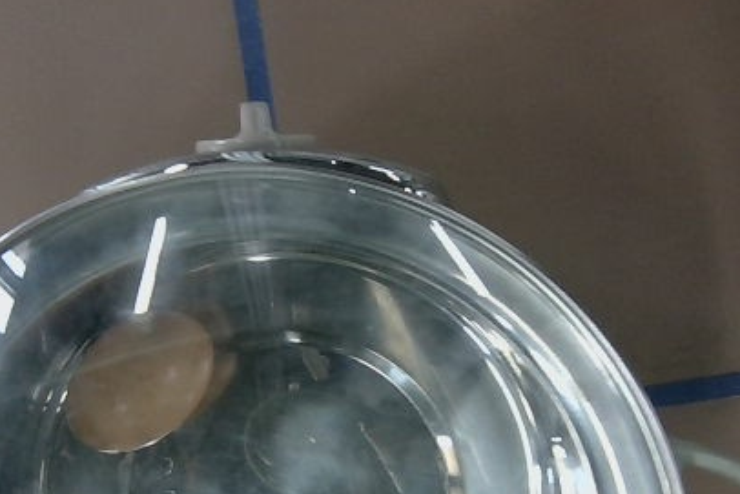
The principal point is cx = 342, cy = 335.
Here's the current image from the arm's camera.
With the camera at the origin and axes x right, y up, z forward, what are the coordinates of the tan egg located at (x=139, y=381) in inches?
(-2.8, -0.6, 11.4)

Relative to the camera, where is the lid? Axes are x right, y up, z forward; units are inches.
(-1.0, -0.1, 12.4)

